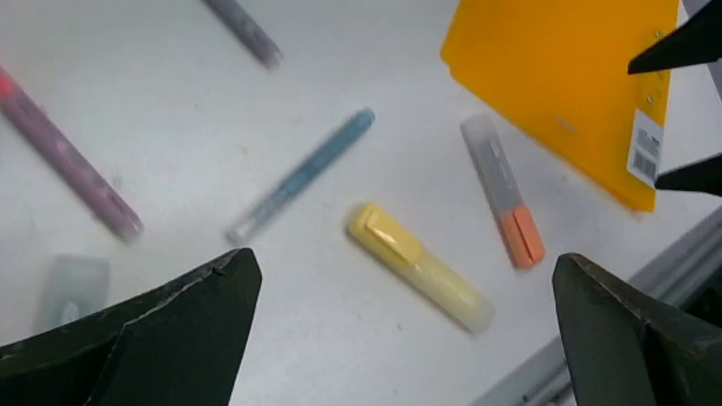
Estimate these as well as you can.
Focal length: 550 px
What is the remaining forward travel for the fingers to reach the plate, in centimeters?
no plate visible
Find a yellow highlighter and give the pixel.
[417, 269]
